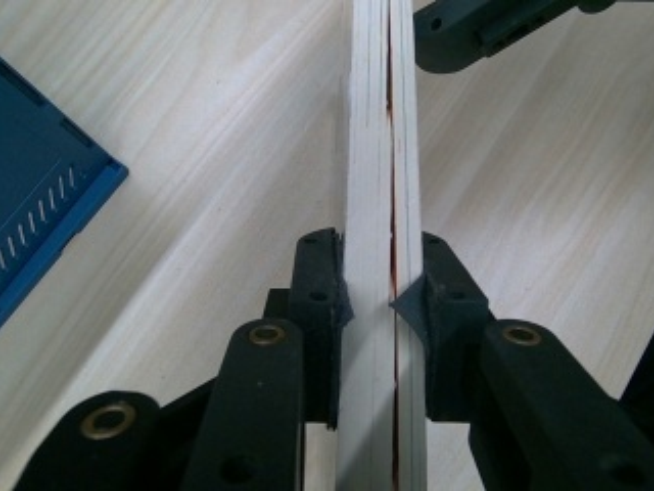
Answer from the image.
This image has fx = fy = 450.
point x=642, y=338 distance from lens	20.3 cm
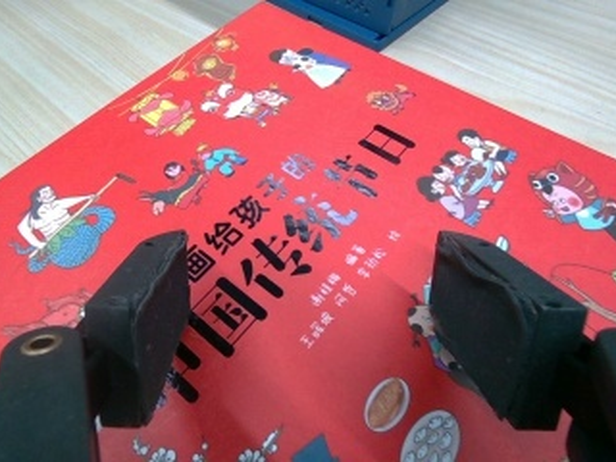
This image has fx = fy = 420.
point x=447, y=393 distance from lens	9.8 cm
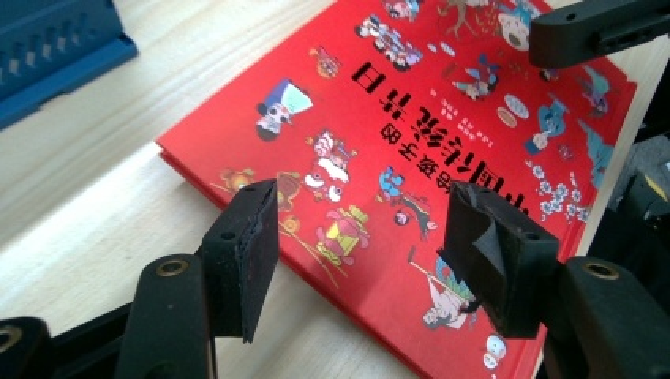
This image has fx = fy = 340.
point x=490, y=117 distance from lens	18.0 cm
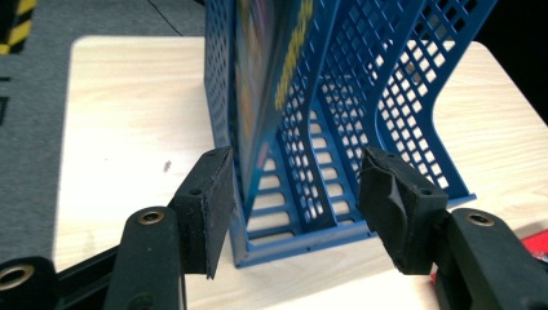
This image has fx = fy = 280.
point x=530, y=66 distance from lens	94.1 cm
